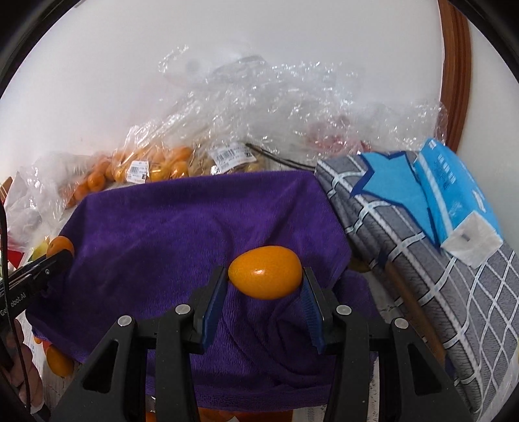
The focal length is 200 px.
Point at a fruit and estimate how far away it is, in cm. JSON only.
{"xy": [267, 273], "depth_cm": 9.8}
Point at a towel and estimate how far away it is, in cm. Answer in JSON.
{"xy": [148, 243], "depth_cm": 18.6}
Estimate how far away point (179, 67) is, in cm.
24.7
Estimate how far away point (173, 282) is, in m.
0.16
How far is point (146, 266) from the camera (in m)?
0.17
